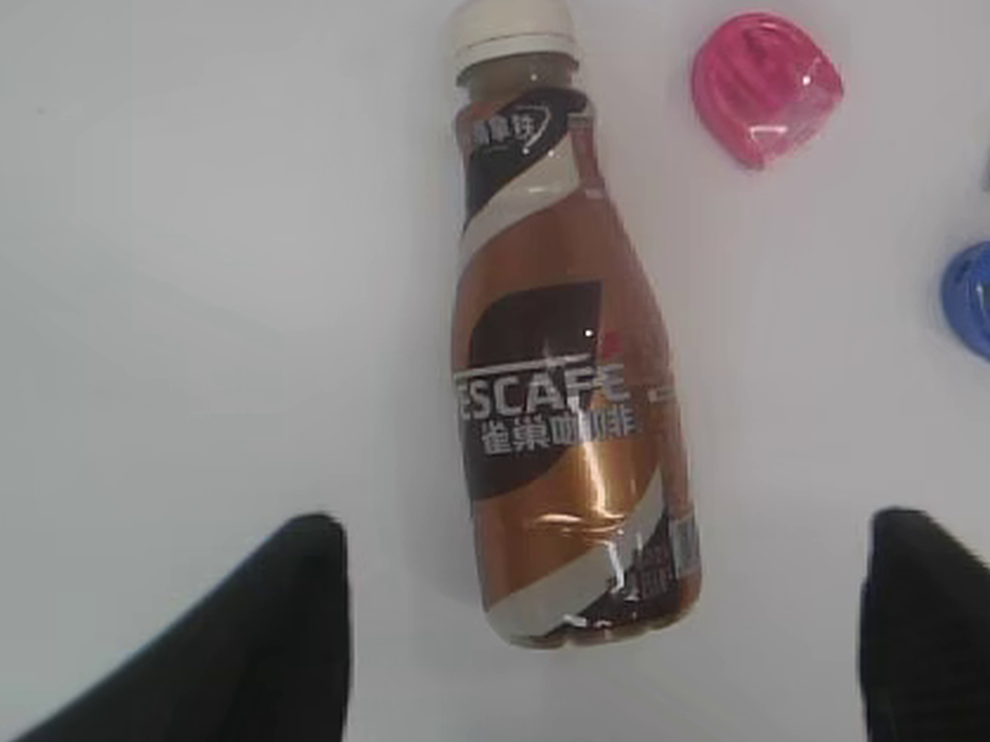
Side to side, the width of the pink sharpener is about 4 centimeters.
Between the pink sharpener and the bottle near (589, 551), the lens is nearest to the bottle.
